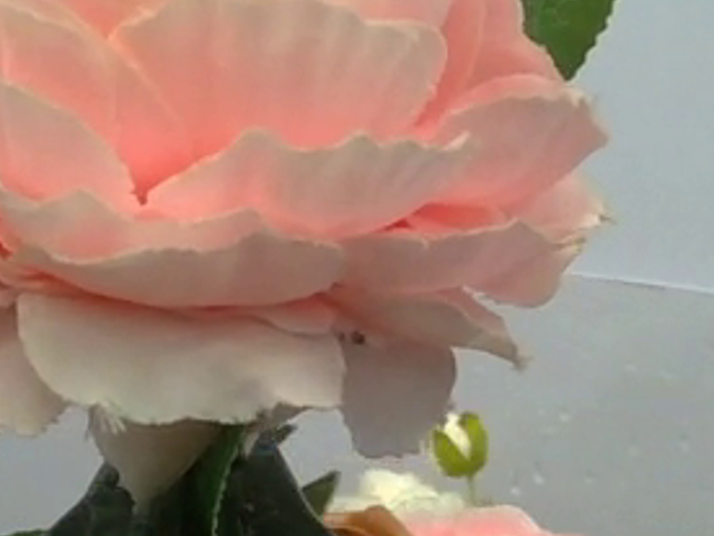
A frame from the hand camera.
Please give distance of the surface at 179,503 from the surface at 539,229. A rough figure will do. The distance is about 43 mm.
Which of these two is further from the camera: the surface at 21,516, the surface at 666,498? The surface at 21,516 is the farther one.
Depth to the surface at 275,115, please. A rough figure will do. It's 92 mm away.
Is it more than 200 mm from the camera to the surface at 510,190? no
